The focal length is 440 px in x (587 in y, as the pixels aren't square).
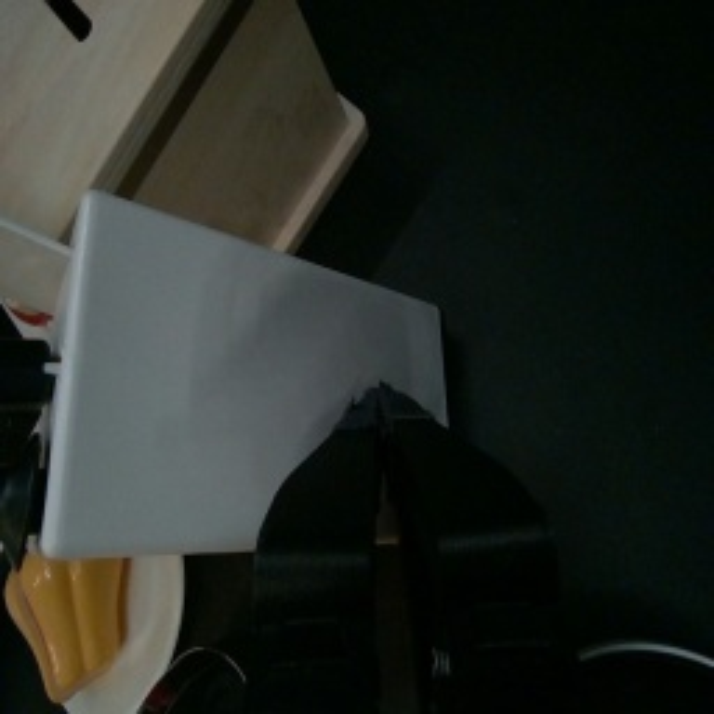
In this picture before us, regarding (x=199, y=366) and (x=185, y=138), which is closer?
(x=199, y=366)

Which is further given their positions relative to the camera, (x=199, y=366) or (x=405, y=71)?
(x=405, y=71)

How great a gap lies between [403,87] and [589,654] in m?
0.209

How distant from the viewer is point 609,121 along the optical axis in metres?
0.187

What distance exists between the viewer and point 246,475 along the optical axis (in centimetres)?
11.5

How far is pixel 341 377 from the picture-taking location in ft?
0.458

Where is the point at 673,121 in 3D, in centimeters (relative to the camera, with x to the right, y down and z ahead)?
(13.0, -7.3, 17.7)

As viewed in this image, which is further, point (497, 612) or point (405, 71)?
point (405, 71)

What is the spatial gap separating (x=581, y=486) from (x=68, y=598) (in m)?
0.231

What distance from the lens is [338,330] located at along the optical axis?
0.142 m

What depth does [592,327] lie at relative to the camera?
0.574 ft

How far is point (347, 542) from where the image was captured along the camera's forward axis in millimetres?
73

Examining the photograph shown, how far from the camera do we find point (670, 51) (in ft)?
0.600

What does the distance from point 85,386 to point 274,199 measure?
0.427 ft

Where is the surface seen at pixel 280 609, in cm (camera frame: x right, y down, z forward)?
(-1.2, 3.1, 7.1)

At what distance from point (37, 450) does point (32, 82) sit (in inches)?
5.38

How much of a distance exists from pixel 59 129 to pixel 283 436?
0.407ft

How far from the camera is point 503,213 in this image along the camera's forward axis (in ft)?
0.646

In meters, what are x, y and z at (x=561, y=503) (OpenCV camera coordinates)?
(0.079, 0.042, 0.167)

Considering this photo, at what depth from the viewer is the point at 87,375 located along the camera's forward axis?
0.320 feet

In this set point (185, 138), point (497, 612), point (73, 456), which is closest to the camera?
point (497, 612)

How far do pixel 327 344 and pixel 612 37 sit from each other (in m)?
0.170

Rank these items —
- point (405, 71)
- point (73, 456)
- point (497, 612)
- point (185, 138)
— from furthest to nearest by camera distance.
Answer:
point (405, 71) > point (185, 138) > point (73, 456) > point (497, 612)
